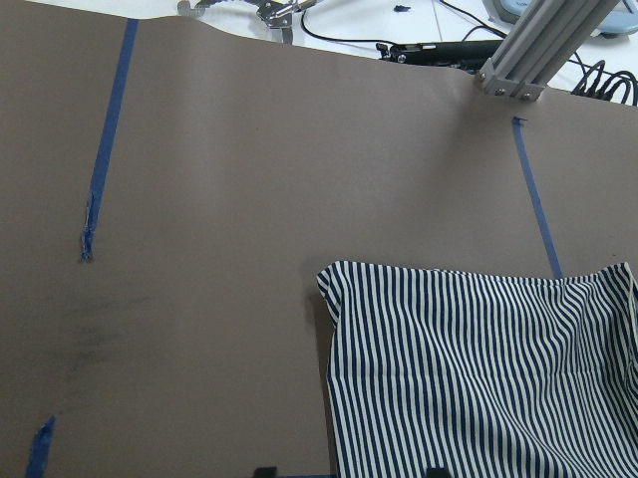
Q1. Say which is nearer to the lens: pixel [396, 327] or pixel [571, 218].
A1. pixel [396, 327]

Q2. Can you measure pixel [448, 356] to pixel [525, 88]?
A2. about 32.1 cm

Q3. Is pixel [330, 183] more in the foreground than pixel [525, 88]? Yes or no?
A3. yes

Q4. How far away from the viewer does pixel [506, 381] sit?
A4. about 36.2 cm

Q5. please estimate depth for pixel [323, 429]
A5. about 31.7 cm

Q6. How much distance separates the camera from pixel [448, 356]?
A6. about 35.3 cm

